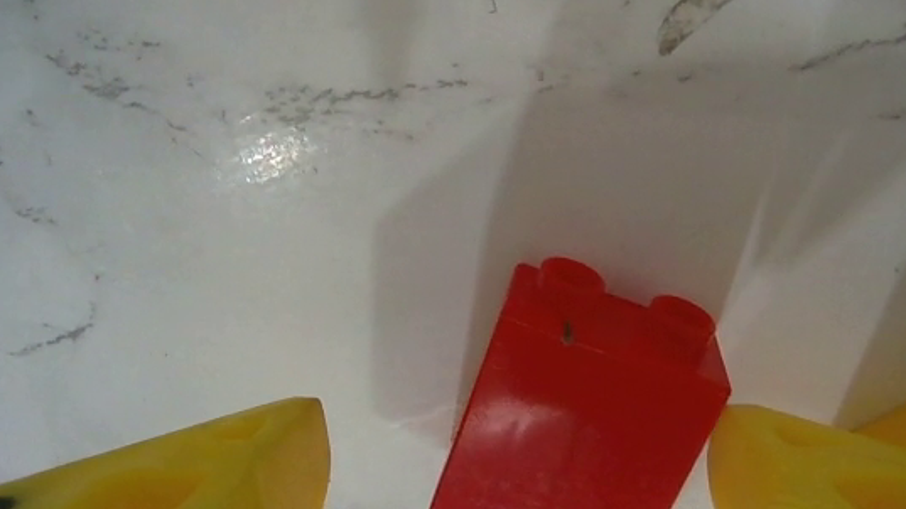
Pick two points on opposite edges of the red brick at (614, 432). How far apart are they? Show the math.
Actual size ~ 3.1 cm
Edges: (474, 382), (694, 461)
Size in pixels = sqrt((694 - 474)**2 + (461 - 382)**2) = 234 px
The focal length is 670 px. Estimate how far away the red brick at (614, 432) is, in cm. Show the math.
Depth = focal length * actual size / size in pixels = 670 * 3.1 / 234 = 8.9 cm
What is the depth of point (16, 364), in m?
0.12
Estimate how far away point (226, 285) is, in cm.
10.8
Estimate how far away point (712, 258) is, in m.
0.10
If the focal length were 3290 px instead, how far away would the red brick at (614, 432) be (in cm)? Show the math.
Depth = focal length * actual size / size in pixels = 3290 * 3.1 / 234 = 43.6 cm
